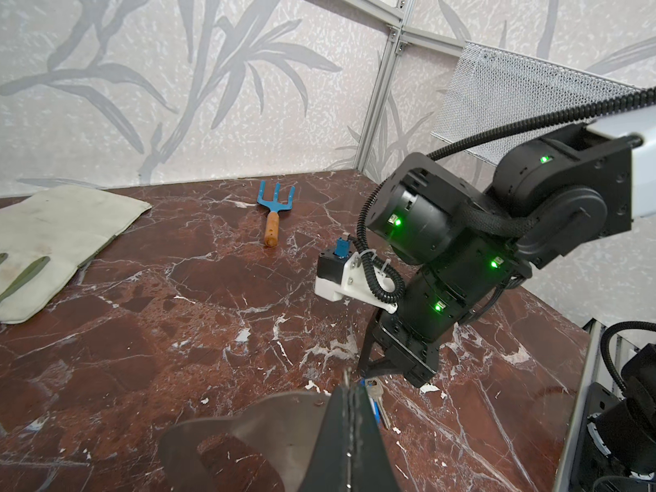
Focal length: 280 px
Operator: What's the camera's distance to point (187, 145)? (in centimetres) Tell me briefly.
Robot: Close to 59.7 centimeters.
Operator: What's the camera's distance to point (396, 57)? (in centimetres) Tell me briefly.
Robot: Close to 76.8 centimeters.
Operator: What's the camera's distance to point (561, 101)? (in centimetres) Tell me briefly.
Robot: Close to 50.0 centimeters.
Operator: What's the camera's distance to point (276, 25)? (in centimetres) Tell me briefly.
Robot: Close to 58.1 centimeters.
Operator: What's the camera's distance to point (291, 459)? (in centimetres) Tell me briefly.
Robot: Close to 25.8 centimeters.
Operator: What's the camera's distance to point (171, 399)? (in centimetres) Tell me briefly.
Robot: Close to 28.3 centimeters.
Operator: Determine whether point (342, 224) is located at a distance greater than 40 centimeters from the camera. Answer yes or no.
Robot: Yes.
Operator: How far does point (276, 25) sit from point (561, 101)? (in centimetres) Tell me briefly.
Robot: Roughly 58.9 centimeters.
